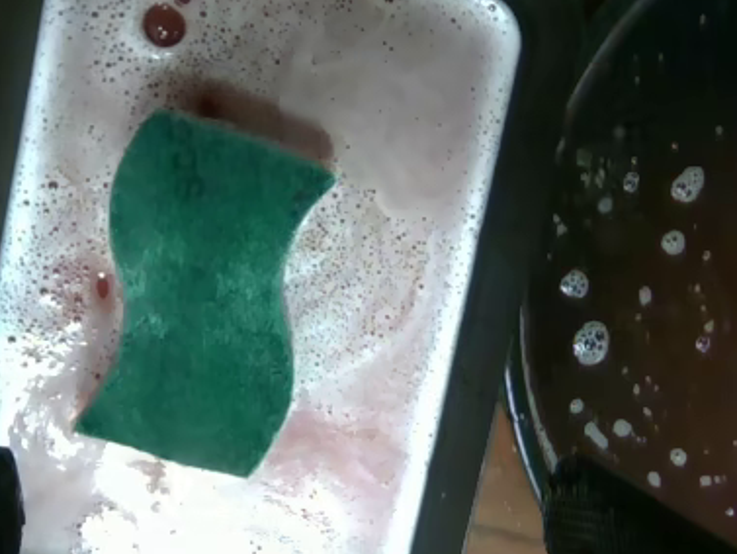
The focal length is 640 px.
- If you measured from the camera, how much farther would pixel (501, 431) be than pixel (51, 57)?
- 7 cm behind.
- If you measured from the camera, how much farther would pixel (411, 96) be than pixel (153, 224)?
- 4 cm behind.
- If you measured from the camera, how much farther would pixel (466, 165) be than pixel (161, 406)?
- 4 cm behind.
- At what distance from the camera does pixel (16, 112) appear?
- Estimated at 21 cm.
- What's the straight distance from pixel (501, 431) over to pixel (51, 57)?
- Around 23 cm, point to point.
